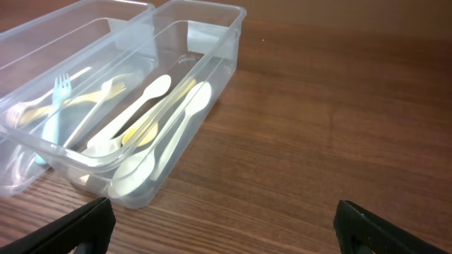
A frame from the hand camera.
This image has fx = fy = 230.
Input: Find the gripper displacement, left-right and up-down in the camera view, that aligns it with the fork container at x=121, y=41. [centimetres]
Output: left: 14.2 cm, up: 4.7 cm
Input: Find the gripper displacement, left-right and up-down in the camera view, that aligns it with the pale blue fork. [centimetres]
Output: left: 18.3 cm, up: 0.4 cm
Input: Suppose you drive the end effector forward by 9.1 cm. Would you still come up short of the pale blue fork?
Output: yep
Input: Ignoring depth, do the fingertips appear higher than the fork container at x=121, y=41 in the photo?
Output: nope
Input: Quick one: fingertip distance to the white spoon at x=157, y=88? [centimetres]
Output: ~30.0 cm
